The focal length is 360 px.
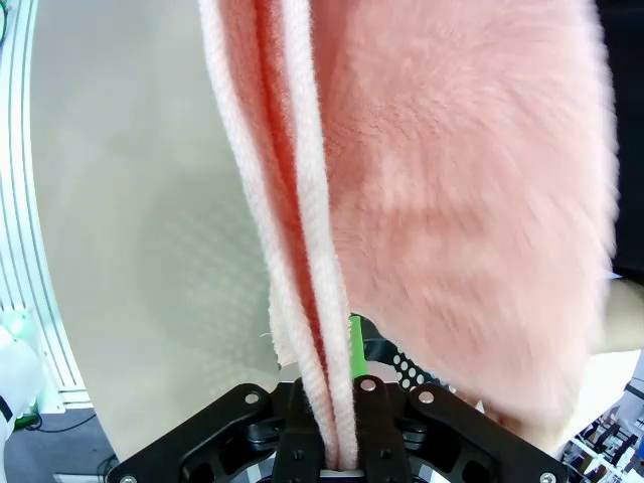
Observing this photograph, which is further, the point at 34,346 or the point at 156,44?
the point at 34,346

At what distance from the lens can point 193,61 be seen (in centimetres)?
42.0

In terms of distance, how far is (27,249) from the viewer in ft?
1.678

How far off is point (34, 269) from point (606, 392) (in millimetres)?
1861

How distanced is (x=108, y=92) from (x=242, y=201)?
0.803ft

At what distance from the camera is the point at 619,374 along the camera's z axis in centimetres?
108.2

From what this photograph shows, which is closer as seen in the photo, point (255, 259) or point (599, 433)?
point (255, 259)

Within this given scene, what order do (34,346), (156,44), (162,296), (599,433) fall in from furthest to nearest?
(599,433), (34,346), (162,296), (156,44)

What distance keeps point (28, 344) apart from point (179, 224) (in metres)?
0.451

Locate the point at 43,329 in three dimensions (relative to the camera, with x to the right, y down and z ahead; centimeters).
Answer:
(-54.6, 16.0, 54.9)

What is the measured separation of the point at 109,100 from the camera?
0.396m

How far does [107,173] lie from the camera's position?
0.419 meters

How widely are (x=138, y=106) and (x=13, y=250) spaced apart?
395 millimetres

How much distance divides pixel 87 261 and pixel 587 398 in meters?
1.523

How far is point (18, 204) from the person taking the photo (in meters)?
0.489

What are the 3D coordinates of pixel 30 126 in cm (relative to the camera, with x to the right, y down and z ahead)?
(-40.3, -16.8, 36.4)

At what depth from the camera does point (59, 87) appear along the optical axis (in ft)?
1.201

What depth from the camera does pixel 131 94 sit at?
15.91 inches

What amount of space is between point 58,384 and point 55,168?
47.3 centimetres

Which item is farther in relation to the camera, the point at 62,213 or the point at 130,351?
the point at 130,351

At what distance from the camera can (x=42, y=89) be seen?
0.357 meters

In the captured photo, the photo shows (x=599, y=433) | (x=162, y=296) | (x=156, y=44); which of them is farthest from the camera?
(x=599, y=433)

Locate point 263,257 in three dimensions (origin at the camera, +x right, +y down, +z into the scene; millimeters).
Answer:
(-86, 13, 513)
